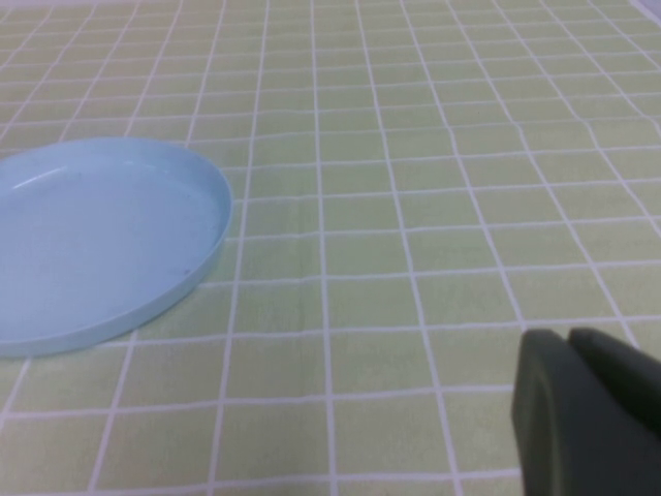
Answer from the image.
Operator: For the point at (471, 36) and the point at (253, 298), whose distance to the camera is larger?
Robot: point at (471, 36)
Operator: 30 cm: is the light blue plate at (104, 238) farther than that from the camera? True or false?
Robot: True.
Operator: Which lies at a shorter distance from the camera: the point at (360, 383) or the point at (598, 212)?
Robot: point at (360, 383)
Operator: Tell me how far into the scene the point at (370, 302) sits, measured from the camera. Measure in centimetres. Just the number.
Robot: 35.4
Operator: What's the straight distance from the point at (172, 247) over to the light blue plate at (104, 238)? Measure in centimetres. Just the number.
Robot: 4.7
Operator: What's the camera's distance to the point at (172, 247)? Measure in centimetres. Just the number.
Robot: 38.8
